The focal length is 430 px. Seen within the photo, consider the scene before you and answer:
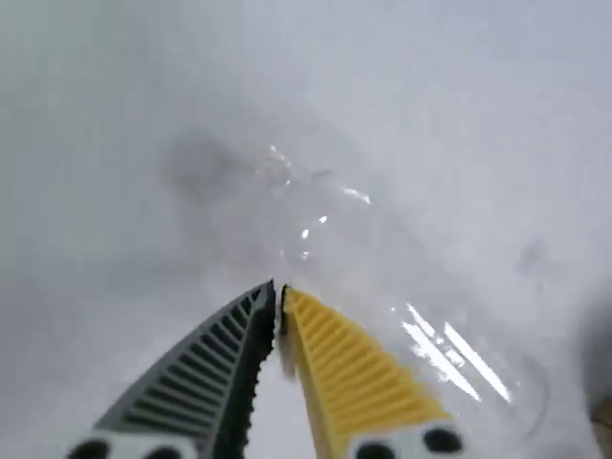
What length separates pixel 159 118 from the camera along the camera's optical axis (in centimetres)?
15.3

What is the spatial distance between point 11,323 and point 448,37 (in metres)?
0.195

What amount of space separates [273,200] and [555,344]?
135mm

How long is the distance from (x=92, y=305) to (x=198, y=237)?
0.133 feet

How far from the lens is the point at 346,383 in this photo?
0.309ft

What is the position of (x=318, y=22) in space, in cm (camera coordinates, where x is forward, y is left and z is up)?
(17.1, -0.5, 8.2)

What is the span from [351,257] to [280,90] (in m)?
0.069

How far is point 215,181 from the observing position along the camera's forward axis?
0.156 metres

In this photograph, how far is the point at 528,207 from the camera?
187mm

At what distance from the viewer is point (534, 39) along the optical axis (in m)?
0.194

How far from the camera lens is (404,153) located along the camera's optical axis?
0.574 feet

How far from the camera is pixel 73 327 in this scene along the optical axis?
0.462 feet

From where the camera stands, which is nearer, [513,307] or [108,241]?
[108,241]

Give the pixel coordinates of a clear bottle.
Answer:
(411,316)

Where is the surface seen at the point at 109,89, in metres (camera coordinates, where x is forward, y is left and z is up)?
(0.150, 0.068, 0.049)

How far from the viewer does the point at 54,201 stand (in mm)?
143
